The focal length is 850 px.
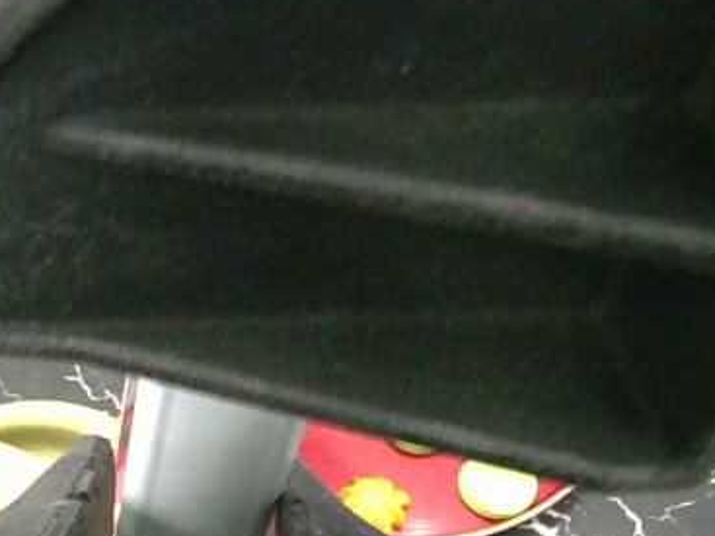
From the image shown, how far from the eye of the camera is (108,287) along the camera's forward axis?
6.5 centimetres

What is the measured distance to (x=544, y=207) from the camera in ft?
0.19

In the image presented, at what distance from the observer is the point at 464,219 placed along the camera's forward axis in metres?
0.06

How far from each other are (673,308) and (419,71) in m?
0.03

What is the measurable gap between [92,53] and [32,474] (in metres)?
0.22

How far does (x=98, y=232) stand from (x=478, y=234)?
0.095 feet

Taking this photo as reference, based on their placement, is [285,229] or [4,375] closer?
[285,229]

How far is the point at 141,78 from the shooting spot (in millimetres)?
55

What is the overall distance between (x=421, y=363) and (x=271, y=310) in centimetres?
1.3

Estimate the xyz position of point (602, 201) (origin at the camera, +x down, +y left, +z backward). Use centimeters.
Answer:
(-0.4, -1.5, -5.8)

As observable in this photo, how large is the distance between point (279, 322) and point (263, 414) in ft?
0.10

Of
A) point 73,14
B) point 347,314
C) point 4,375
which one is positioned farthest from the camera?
point 4,375

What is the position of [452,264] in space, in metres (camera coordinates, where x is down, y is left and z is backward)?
(0.000, -0.007, -0.070)

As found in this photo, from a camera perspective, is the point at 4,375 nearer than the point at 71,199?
No

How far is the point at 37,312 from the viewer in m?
0.07

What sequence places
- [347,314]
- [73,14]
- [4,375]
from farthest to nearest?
[4,375]
[347,314]
[73,14]

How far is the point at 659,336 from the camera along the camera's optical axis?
0.232 ft

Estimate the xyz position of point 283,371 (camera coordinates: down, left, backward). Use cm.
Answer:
(0.8, 0.6, -6.9)

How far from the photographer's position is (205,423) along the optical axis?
0.315ft

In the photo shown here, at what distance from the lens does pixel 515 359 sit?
2.87 inches

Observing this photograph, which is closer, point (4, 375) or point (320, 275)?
point (320, 275)

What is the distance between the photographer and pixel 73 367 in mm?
582
